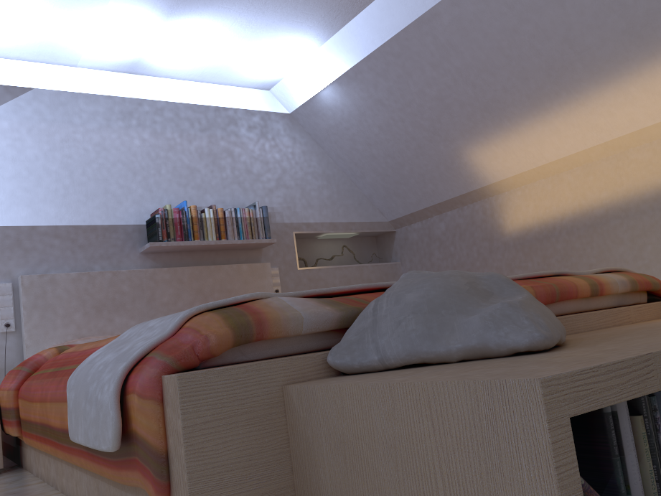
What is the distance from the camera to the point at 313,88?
477cm

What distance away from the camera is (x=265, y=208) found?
459 centimetres

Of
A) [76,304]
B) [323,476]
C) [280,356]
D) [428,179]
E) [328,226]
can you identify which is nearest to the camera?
[323,476]

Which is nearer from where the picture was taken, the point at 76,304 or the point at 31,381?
the point at 31,381

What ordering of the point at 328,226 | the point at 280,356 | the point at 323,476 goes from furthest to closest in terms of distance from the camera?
the point at 328,226, the point at 280,356, the point at 323,476

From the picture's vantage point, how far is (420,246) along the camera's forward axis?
524 centimetres

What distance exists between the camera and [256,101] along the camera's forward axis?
498 cm

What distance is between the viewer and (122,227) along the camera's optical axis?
13.9 feet

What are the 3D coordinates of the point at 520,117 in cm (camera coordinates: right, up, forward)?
(118, 81, 394)

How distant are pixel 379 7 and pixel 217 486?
11.1 ft

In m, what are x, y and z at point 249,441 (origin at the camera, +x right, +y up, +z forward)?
(-0.16, -0.37, 1.22)

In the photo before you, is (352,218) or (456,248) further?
(352,218)

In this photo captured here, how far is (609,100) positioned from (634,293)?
1703mm

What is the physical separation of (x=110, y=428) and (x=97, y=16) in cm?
308

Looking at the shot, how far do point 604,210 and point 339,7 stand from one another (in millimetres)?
2041

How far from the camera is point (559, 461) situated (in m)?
0.74

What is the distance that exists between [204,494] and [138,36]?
3449 mm

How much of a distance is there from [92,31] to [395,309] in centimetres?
325

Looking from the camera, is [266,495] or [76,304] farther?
[76,304]

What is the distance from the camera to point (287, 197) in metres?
4.96

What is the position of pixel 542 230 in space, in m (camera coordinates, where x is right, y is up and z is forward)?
(1.41, 0.11, 4.21)

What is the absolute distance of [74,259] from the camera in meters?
4.02

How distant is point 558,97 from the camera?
3.69 m
